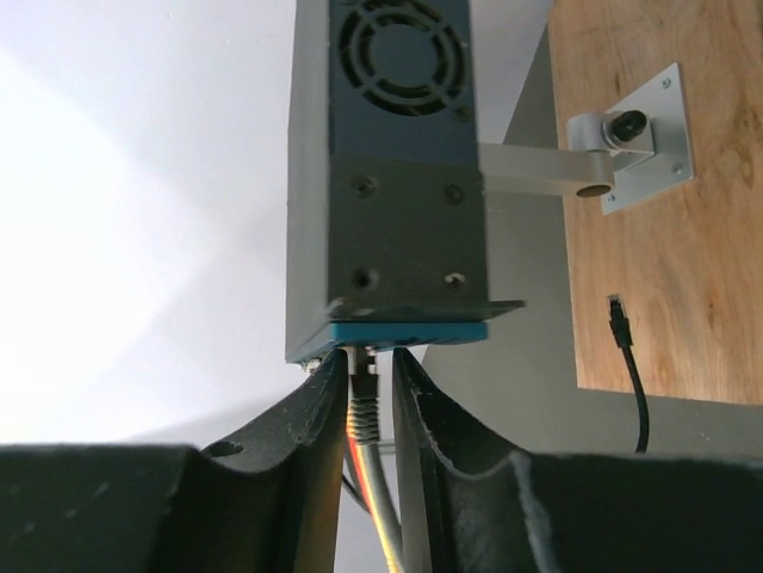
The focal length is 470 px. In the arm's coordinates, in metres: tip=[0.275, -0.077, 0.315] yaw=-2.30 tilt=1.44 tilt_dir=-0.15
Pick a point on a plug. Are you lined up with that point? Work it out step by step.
Plug: at (364, 400)
Spot straight below the gripper: (369, 353)
Offset right in the image ≈ 0.000 m
Offset up in the image ≈ -0.015 m
Image right, in the arm's axes = (cos(yaw), sin(yaw)) = (cos(-2.30), sin(-2.30)) = (-0.666, -0.746)
Image up, in the arm's axes = (-sin(yaw), cos(yaw)) = (0.746, -0.666)
Move = offset right × image right + offset up × image up = 0.000 × (-0.666, -0.746) + (-0.015) × (0.746, -0.666) = (-0.011, 0.010) m
New position = tip + move = (0.275, -0.077) + (-0.011, 0.010) = (0.264, -0.067) m
Distance to move = √((-0.011)² + 0.010²) = 0.015 m
Lined up (within 0.02 m)? 0.015 < 0.02, so yes
